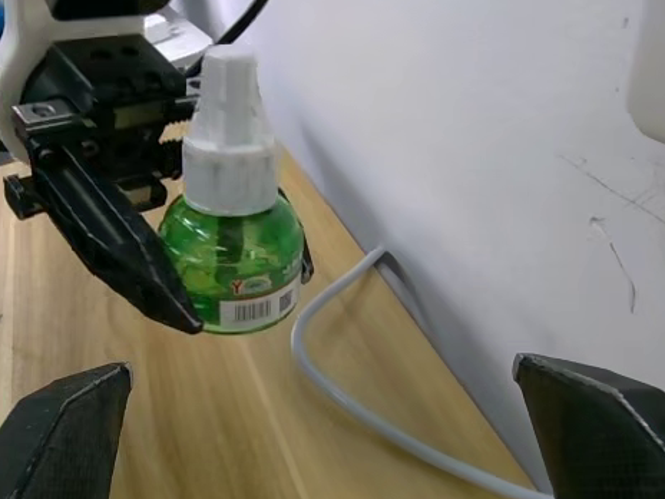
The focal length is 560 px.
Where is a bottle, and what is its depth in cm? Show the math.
Position in the image: (231, 234)
Endpoints: (197, 111), (258, 329)
Apparent size = sqrt((258 - 197)^2 + (329 - 111)^2) = 226 px
Physical size ≈ 6.4 cm
Depth = focal length * physical size / apparent size = 560 * 6.4 / 226 = 15.9 cm
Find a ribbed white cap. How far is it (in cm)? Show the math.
Position in the image: (228, 146)
Endpoints: (230, 46), (230, 215)
Apparent size = 215 - 46 = 169 px
Physical size ≈ 4.2 cm
Depth = focal length * physical size / apparent size = 560 * 4.2 / 169 = 13.9 cm
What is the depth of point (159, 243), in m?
0.164
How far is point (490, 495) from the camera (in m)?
0.259
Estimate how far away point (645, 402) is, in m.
0.074
